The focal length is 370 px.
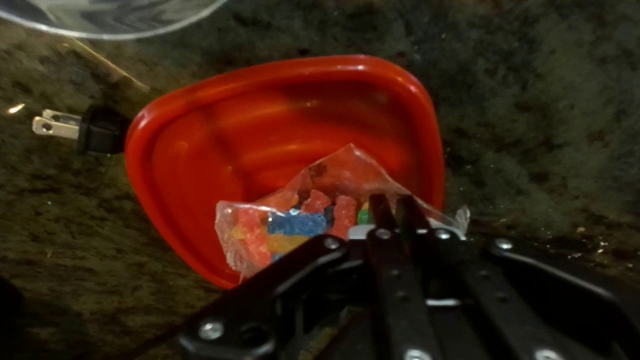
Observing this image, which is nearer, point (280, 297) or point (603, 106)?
point (280, 297)

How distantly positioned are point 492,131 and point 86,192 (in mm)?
229

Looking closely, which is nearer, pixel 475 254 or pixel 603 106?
pixel 475 254

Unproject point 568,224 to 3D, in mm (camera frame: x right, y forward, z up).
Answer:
(153, 229, -27)

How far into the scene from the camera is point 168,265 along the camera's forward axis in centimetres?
26.1

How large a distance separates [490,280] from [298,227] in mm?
106

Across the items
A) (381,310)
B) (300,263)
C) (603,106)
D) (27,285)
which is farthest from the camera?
(27,285)

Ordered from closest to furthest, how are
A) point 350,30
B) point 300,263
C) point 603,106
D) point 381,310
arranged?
point 381,310
point 300,263
point 350,30
point 603,106

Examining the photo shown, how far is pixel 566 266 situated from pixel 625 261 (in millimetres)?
199

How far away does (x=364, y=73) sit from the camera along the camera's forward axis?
0.150 metres

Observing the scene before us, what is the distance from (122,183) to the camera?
0.692ft

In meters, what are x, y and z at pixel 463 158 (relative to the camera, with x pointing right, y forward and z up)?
(0.075, 0.197, 0.013)

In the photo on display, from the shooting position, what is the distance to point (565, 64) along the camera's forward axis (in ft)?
0.535

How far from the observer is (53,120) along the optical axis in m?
0.179

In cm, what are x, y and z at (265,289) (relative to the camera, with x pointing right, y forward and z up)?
(-1.5, 9.8, -2.9)

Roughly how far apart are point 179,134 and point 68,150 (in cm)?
7.1

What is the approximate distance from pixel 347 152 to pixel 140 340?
0.914 feet

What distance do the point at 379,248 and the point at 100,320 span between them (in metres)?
0.296

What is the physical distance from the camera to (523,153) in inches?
7.66

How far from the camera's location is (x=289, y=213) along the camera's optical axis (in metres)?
0.186

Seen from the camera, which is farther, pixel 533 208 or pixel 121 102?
pixel 533 208

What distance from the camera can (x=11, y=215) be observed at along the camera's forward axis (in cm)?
22.9

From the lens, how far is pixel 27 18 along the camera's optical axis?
9.6 cm
